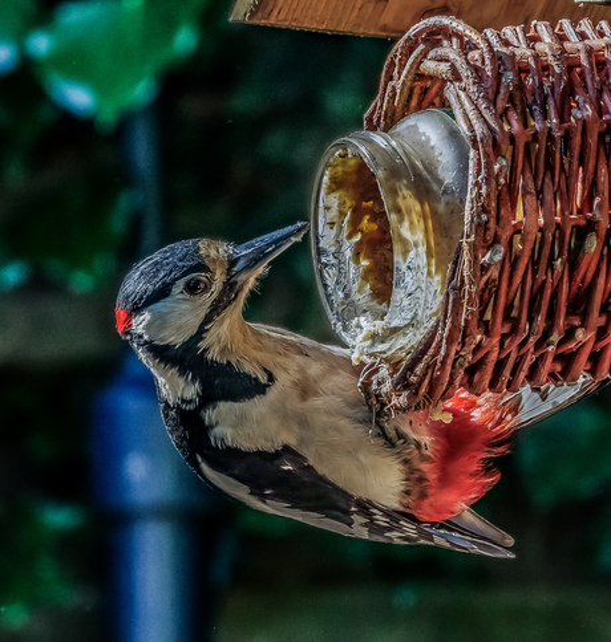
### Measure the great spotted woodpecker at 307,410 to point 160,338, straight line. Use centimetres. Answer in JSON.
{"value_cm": 5.4}

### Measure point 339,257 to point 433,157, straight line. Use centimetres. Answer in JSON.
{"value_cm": 5.5}

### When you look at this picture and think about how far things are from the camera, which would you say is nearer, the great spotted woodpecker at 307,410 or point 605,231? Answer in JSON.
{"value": "point 605,231"}

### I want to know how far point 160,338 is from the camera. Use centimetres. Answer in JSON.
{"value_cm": 42.0}

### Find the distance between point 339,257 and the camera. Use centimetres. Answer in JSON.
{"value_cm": 39.6}

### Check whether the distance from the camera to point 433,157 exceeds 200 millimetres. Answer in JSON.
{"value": true}

